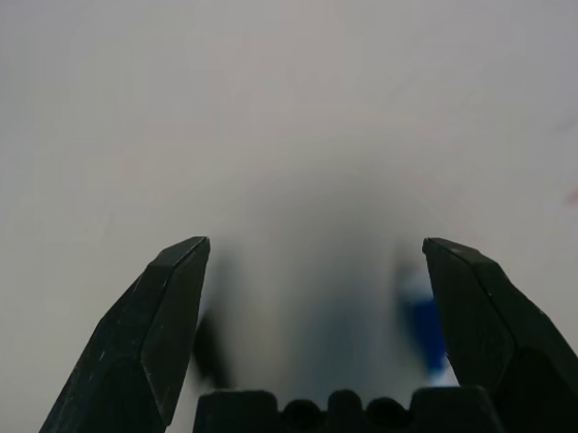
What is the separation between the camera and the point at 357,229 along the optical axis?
0.159 m

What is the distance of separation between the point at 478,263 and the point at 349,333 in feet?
0.250

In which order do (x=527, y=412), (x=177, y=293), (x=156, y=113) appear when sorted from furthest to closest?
(x=156, y=113) → (x=177, y=293) → (x=527, y=412)

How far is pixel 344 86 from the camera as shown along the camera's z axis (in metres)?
0.152

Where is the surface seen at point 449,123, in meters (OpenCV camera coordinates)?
(0.063, -0.037, 0.160)

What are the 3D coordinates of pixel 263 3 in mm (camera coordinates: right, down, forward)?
(-9, -77, 145)

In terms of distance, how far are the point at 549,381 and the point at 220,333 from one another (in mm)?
111

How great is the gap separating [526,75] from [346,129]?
7.7cm

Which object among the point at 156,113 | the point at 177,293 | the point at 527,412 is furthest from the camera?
the point at 156,113

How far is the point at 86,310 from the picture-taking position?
0.147 m

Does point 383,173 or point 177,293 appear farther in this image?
point 383,173

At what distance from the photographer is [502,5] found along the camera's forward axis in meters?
0.158

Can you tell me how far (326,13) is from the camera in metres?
0.148

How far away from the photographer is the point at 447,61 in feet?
0.516

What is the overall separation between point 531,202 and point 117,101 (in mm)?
166

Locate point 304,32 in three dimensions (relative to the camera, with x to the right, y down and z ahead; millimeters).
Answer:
(6, -67, 148)

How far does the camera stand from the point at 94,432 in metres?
0.064

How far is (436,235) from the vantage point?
6.48 inches

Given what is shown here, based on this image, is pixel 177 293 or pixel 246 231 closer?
pixel 177 293

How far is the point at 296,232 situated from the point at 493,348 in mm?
84

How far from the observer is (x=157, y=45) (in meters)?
0.141

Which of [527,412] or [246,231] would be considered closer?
[527,412]

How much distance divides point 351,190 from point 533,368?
0.093 meters
